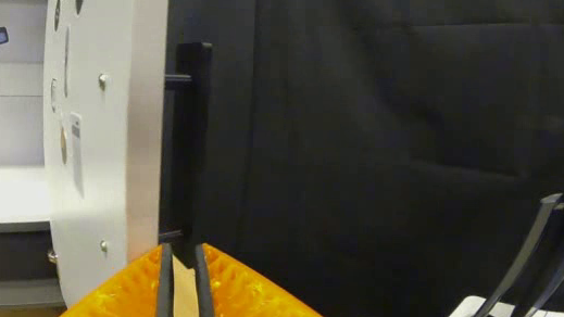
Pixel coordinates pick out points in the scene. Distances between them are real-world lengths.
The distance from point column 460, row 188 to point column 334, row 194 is 37.6 cm.
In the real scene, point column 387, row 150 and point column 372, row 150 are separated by 4.6 cm, point to point.
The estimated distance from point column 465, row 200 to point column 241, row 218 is 75.3 cm.
